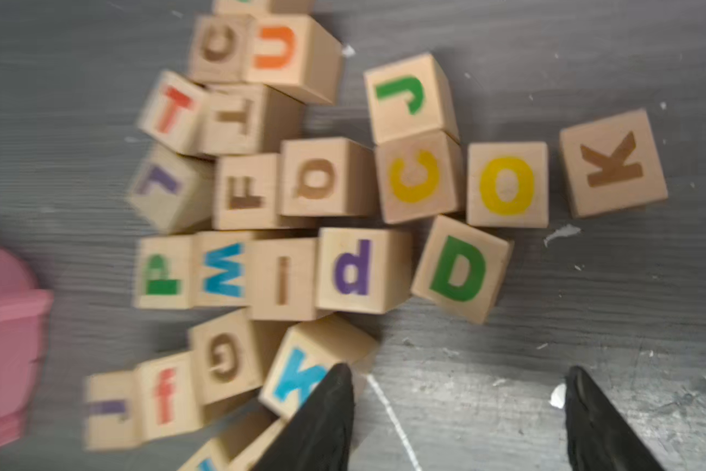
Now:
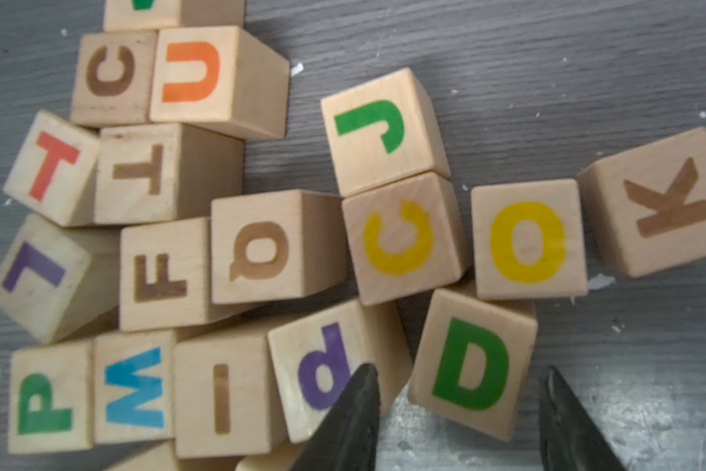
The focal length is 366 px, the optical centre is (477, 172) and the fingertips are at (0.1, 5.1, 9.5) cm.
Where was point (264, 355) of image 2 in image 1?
[313, 253]
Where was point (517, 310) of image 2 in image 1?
[496, 234]
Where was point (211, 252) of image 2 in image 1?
[281, 177]
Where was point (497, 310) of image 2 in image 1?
[480, 233]
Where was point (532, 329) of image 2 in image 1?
[505, 248]
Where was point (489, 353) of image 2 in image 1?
[472, 262]
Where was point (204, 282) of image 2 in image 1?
[275, 198]
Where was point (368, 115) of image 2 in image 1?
[398, 86]
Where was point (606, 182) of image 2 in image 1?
[568, 145]
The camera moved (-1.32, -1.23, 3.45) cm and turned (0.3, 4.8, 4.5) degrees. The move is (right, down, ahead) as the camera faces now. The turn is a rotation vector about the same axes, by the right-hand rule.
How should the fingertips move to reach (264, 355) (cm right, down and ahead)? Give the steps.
Match in image 1: (313, 253)
Lens distortion: small
Corrected for the turn = (313, 253) rotated by (-0.3, -4.8, -4.5) degrees = (282, 273)
Disparity in y = 273 − 355 = -82 px
Pixels from centre = 273 − 172 = 101 px
Depth = (focal length × move down − pixels from centre × move ahead) ÷ disparity = (366 × (-1.23) − 101 × 3.45) ÷ (-82) = (-450.18 − 348.45) ÷ (-82) = -798.63 ÷ (-82) = 9.7 cm
Right of the camera ≈ -5.7 cm
Down from the camera ≈ 4.5 cm
From the fingertips = (right, down, depth) − fingertips = (-5.7, 4.5, 9.7) − (0.1, 5.1, 9.5) = (-5.8, -0.6, 0.2) cm
Between the fingers? no
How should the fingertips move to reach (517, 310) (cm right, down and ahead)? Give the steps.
Match in image 1: (496, 234)
Lens distortion: small
Corrected for the turn = (496, 234) rotated by (-0.3, -4.8, -4.5) degrees = (470, 235)
Disparity in y = 235 − 310 = -75 px
Pixels from centre = 235 − 172 = 63 px
Depth = (focal length × move down − pixels from centre × move ahead) ÷ disparity = (366 × (-1.23) − 63 × 3.45) ÷ (-75) = (-450.18 − 217.35) ÷ (-75) = -667.53 ÷ (-75) = 8.9 cm
Right of the camera ≈ 1.0 cm
Down from the camera ≈ 3.1 cm
From the fingertips = (right, down, depth) − fingertips = (1.0, 3.1, 8.9) − (0.1, 5.1, 9.5) = (0.9, -2.0, -0.6) cm
Between the fingers? no
